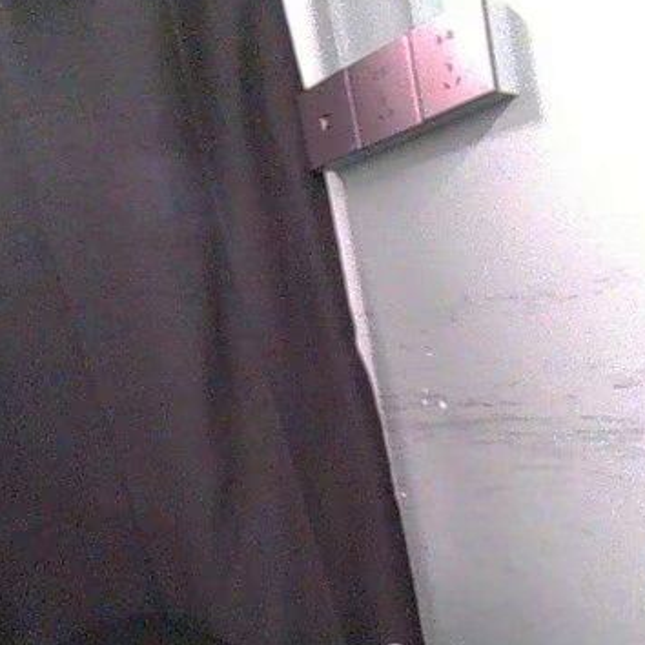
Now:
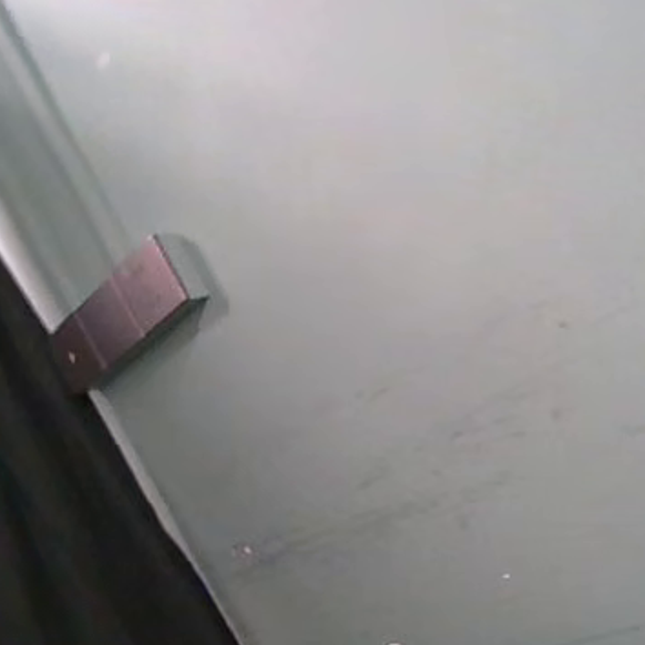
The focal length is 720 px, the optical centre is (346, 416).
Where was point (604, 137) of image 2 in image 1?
out of view
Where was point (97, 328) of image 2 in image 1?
[365, 98]
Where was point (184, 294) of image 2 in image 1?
[493, 83]
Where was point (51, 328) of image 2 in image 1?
[308, 84]
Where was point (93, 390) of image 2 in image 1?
[330, 171]
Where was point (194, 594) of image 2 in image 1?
[367, 430]
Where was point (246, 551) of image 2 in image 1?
[441, 405]
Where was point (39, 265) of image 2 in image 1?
[317, 1]
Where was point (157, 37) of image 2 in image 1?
out of view
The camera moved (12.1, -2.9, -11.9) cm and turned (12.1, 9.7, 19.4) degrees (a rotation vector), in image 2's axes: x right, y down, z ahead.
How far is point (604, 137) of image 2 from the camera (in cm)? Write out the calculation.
In image 1: out of view, so can't triangulate
Depth ≈ 60.4 cm
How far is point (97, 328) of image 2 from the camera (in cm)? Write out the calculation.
In image 1: (365, 98)
Lens distortion: small
Corrected for the turn = (365, 98) rotated by (-12.1, -9.7, -19.4) degrees = (169, 291)
Disparity in x = 169 − 97 = 72 px
Pixels from centre = 169 − 346 = -177 px
Depth = (focal length × move right − pixels from centre × move ahead) ÷ disparity = (720 × 12.1 − (-177) × (-11.9)) ÷ 72 = (8712 − 2106.3) ÷ 72 = 6605.7 ÷ 72 = 91.7 cm
